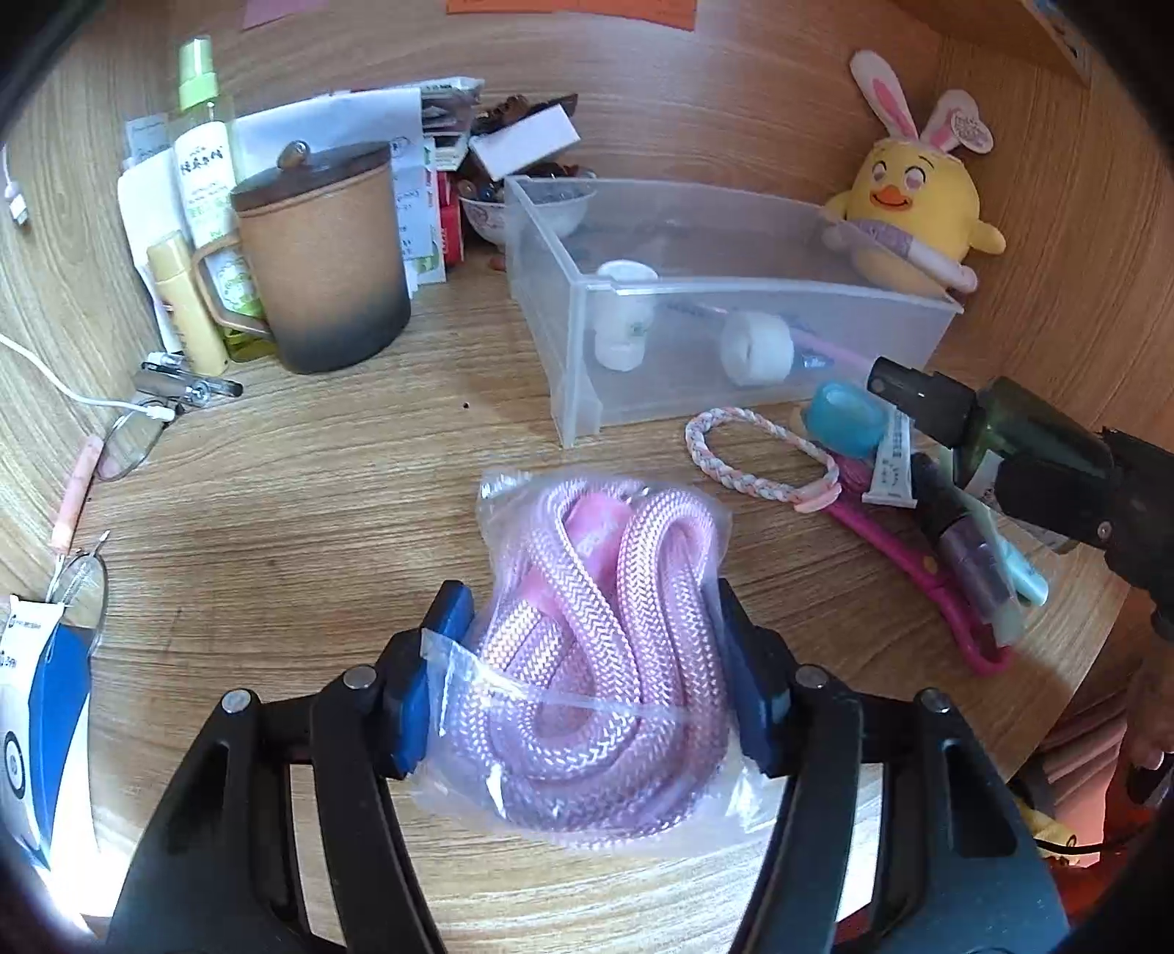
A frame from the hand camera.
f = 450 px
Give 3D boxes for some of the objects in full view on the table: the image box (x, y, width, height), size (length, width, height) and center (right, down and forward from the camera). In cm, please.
braided hair tie: [685, 407, 157, 106], [6.5, 6.0, 2.1], [7.5, -1.3, 18.8] cm

